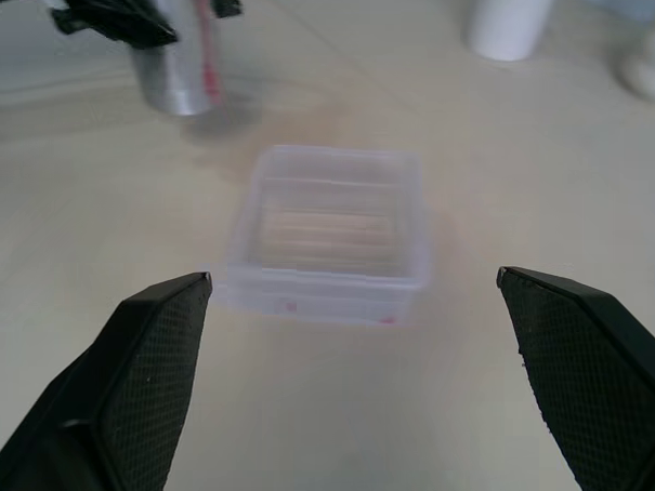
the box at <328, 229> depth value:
0.276 metres
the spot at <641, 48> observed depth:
0.404 metres
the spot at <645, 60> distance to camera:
0.399 metres
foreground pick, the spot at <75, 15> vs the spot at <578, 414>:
the spot at <578, 414>
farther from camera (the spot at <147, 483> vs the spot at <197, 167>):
the spot at <197, 167>
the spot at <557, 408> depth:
0.078 metres
